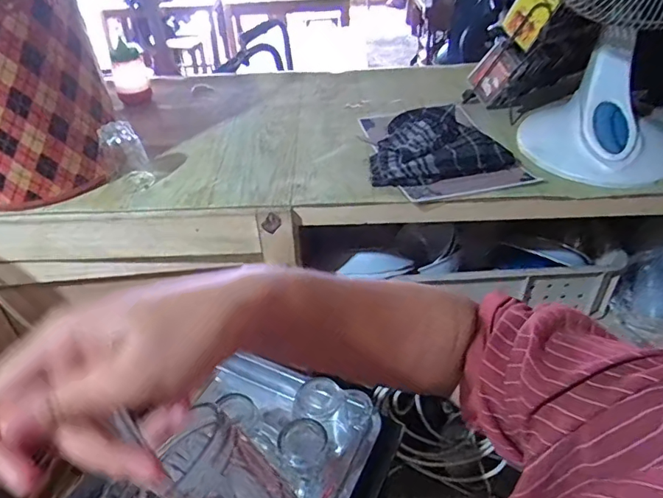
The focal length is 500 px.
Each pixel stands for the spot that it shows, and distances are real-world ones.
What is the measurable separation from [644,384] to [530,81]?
0.841 metres

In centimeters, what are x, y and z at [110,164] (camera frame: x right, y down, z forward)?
(-35.1, -13.4, 80.0)

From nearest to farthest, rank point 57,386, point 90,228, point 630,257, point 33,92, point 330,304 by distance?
1. point 57,386
2. point 330,304
3. point 33,92
4. point 90,228
5. point 630,257

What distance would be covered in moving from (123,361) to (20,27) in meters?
0.627

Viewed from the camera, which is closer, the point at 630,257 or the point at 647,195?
the point at 647,195

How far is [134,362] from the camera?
220 millimetres

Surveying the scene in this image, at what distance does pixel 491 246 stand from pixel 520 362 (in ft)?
2.326

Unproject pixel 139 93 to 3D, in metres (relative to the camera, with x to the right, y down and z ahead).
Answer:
(-0.416, -0.337, 1.089)

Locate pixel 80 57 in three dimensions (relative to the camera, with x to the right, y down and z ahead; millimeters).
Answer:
(-370, -282, 742)

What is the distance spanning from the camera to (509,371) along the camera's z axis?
34.0cm

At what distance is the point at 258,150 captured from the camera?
2.917 ft

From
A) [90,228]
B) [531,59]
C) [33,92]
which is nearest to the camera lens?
[33,92]

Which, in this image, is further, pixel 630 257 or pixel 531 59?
pixel 630 257

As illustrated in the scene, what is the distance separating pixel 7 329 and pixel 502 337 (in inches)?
35.29

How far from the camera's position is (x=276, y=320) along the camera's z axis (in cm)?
28.5

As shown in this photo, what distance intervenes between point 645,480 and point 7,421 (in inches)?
11.66

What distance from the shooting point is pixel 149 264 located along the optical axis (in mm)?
815

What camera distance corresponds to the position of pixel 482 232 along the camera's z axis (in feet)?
3.262

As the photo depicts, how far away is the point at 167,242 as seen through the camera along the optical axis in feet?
2.542

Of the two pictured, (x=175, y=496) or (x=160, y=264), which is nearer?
(x=175, y=496)

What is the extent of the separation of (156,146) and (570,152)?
2.486 feet

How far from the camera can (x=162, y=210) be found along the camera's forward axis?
751 mm

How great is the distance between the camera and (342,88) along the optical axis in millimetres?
1131
